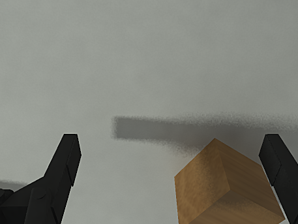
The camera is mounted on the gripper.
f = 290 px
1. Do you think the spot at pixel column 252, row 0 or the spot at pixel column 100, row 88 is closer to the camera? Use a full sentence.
For the spot at pixel column 252, row 0 versus the spot at pixel column 100, row 88, closer to the camera is the spot at pixel column 252, row 0.
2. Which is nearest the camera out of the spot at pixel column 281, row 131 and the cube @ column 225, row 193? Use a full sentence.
Of the spot at pixel column 281, row 131 and the cube @ column 225, row 193, nearest the camera position is the cube @ column 225, row 193.
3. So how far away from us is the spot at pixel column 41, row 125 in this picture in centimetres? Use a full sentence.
The distance from the camera to the spot at pixel column 41, row 125 comes out to 15.1 centimetres.
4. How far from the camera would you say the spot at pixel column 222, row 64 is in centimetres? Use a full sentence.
The camera is separated from the spot at pixel column 222, row 64 by 13.2 centimetres.
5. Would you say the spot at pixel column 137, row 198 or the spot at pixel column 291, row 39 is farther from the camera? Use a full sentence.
Depth comparison of the spot at pixel column 137, row 198 and the spot at pixel column 291, row 39: the farther is the spot at pixel column 137, row 198.
